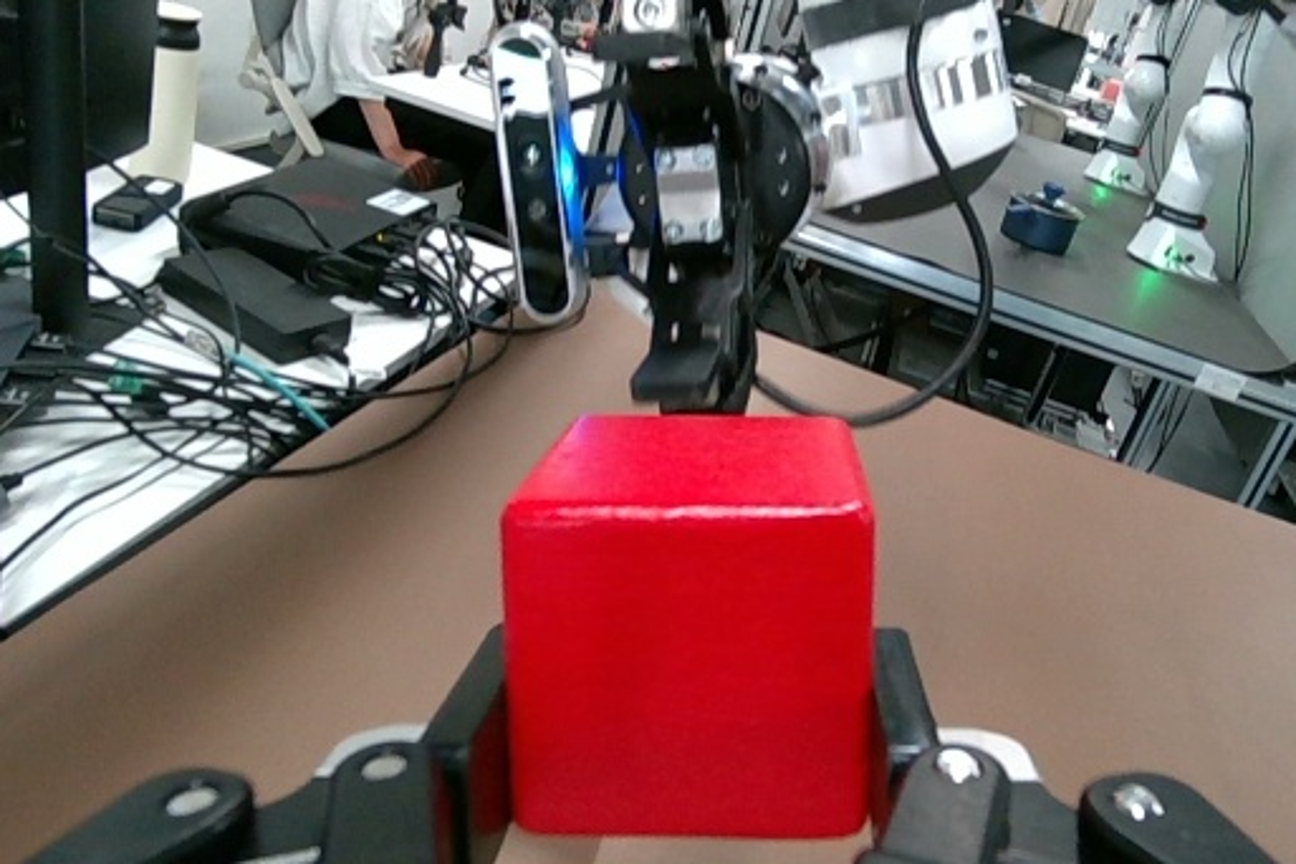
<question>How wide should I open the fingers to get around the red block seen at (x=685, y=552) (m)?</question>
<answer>Roughly 0.048 metres</answer>
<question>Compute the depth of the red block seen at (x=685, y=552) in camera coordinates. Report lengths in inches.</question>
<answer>Roughly 5.0 inches</answer>
